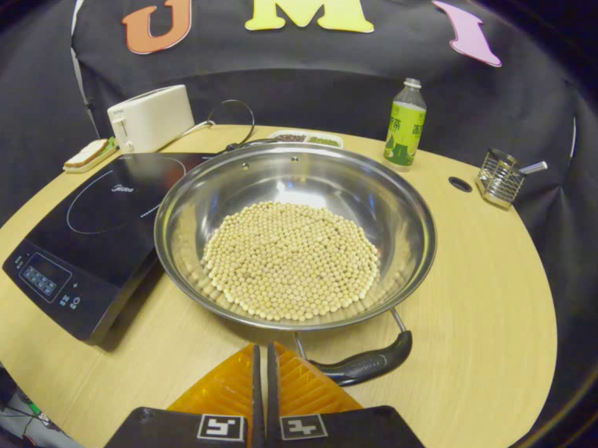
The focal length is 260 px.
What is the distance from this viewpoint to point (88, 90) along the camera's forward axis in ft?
1.917

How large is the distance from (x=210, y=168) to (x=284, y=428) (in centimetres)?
30.1

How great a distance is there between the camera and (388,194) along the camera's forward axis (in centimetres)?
28.8

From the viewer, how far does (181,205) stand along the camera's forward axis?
0.253 metres

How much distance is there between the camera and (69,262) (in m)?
0.182

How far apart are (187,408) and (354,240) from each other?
254 millimetres

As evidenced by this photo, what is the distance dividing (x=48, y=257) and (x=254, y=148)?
31.0 cm

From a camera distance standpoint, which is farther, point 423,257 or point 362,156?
point 362,156

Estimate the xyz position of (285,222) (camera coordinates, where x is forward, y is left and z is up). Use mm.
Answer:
(302, 16, 2)

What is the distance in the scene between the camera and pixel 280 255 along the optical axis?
0.867 ft

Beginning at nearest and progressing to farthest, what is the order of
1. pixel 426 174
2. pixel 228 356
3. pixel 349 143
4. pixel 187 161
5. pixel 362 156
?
pixel 228 356 < pixel 362 156 < pixel 187 161 < pixel 426 174 < pixel 349 143

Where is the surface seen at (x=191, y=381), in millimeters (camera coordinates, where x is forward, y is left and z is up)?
(162, 89, -155)

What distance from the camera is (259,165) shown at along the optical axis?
324 mm

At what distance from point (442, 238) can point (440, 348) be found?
0.186m

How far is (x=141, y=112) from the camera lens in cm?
41.8

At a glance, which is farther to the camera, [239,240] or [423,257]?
[239,240]

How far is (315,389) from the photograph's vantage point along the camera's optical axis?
0.290 feet

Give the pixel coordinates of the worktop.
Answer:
[485,307]
